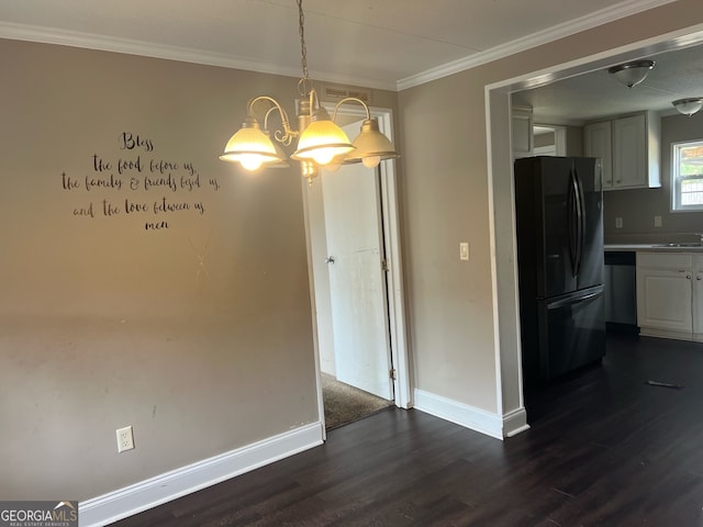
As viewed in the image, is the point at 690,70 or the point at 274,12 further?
the point at 690,70

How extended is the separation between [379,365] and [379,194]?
1278 millimetres

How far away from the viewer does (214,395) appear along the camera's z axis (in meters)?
2.69

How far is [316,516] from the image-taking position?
2344 mm

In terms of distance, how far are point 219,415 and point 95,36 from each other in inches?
77.9

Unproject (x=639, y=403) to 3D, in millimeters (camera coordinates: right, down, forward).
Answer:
(1966, 955, 3352)

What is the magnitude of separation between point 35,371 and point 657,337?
5.21 m

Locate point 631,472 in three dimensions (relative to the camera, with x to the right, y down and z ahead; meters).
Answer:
(1.44, 1.08, 2.53)

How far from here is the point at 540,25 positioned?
2.43 meters

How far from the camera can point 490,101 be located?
285 centimetres

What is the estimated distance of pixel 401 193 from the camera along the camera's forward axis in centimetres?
345

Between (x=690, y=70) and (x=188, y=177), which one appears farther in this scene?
(x=690, y=70)

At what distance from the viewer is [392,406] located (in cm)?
361

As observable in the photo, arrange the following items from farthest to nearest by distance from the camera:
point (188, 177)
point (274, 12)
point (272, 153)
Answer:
1. point (188, 177)
2. point (274, 12)
3. point (272, 153)

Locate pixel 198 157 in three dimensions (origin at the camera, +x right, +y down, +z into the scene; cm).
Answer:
(-81, -56, 259)

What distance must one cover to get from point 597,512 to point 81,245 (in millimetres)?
2655

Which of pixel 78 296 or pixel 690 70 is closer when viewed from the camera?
pixel 78 296

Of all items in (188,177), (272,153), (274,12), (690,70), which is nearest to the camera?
(272,153)

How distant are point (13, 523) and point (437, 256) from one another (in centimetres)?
264

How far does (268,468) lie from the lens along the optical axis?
283 centimetres

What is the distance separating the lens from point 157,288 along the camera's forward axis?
8.18 feet

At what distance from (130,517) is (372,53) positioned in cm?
271

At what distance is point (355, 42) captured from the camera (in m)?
2.49
